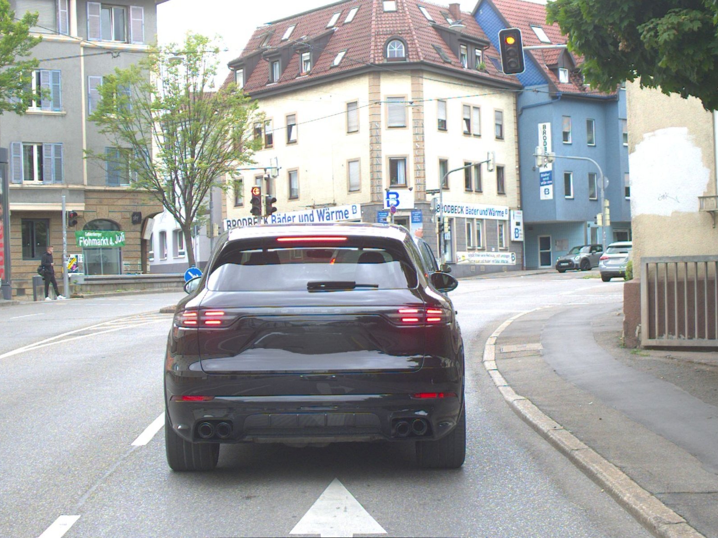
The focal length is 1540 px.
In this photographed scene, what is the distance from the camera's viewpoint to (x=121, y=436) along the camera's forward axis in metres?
12.4

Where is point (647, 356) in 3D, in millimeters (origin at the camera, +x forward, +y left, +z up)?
(18708, -3500, -1049)

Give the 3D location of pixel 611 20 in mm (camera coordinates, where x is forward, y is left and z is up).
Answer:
(13529, -2217, 2163)

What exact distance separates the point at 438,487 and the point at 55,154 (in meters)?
64.3

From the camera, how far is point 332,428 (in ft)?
30.0

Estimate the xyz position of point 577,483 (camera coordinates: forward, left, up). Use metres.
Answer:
(9.70, -1.37, -1.34)

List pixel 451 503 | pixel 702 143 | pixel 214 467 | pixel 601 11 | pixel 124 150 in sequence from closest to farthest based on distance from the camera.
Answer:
1. pixel 451 503
2. pixel 214 467
3. pixel 601 11
4. pixel 702 143
5. pixel 124 150

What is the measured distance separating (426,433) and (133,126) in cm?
5739

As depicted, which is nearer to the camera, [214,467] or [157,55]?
[214,467]

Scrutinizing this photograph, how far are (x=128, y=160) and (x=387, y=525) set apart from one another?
59.2m

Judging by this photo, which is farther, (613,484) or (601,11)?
(601,11)

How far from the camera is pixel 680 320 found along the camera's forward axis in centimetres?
1903

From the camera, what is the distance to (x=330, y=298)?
30.6 feet

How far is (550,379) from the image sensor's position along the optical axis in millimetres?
16791

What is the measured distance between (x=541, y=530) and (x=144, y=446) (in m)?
4.39

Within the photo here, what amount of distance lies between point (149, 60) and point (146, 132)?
6.83 m

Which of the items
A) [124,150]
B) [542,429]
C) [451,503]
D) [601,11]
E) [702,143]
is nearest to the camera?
[451,503]

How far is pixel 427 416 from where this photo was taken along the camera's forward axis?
9.27 metres

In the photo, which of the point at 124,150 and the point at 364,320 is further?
the point at 124,150

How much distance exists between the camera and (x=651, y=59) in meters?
14.3

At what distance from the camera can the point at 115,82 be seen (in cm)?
7027

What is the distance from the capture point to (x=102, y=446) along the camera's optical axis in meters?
11.7

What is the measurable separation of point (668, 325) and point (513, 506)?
1055cm
